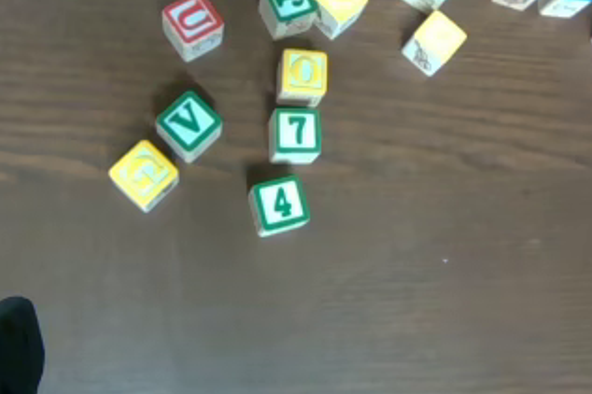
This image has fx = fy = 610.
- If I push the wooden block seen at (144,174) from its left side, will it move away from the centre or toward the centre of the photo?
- Toward the centre
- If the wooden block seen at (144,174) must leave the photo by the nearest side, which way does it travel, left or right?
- Left
